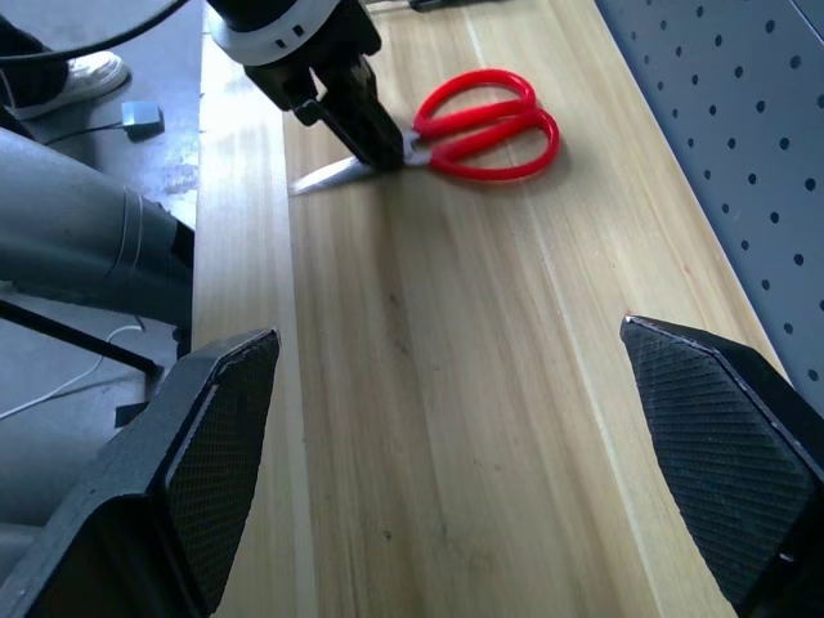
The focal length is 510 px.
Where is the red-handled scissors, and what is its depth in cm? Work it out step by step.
Pixel: (513, 116)
Opposite edges: (413, 124), (556, 124)
Apparent span = 556 - 413 = 143 px
True span: about 8.8 cm
Depth = focal length * true span / apparent span = 510 * 8.8 / 143 = 31.4 cm
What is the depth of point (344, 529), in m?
0.218
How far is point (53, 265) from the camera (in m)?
0.344
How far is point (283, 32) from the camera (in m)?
0.210
